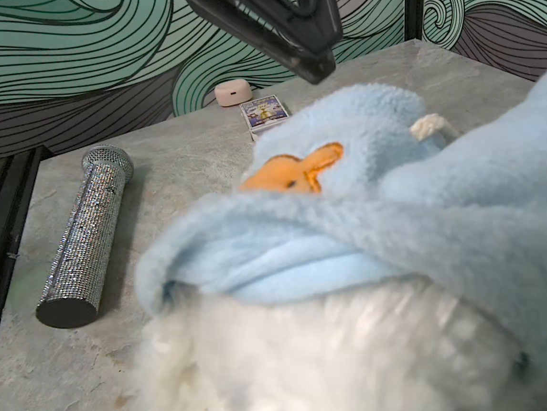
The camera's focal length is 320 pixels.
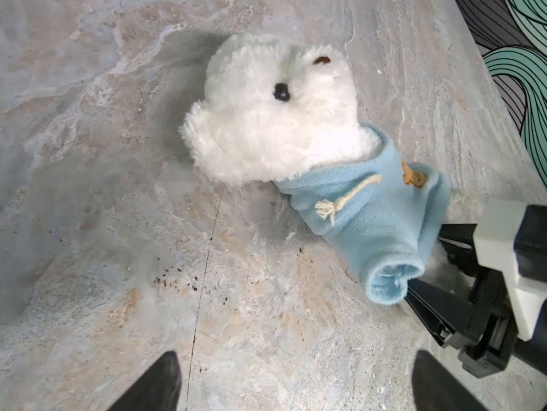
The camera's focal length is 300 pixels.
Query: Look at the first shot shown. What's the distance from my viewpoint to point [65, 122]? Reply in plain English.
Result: About 0.623 meters.
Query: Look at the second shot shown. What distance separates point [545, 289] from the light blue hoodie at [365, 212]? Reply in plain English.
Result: Around 0.111 meters.
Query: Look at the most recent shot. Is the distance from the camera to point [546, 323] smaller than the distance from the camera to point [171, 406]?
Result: no
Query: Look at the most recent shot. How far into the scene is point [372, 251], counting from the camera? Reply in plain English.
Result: It's roughly 0.206 meters from the lens.
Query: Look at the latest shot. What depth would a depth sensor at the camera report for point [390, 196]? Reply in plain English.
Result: Its depth is about 0.232 meters.
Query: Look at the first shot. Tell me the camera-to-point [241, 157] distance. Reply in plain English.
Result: That's 0.467 meters.
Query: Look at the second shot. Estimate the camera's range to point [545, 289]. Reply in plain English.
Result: Approximately 0.154 meters.
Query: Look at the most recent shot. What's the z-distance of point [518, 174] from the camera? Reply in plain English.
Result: It's roughly 0.486 meters from the lens.
